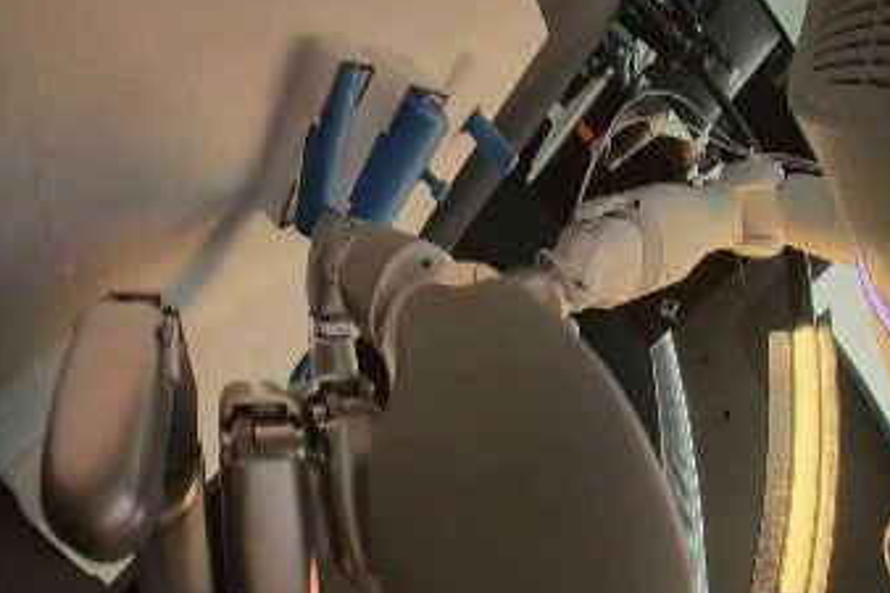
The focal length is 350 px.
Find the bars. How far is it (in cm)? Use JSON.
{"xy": [375, 151], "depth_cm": 13.3}
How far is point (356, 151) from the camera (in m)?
0.130
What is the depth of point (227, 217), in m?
0.114
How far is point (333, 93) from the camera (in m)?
0.098
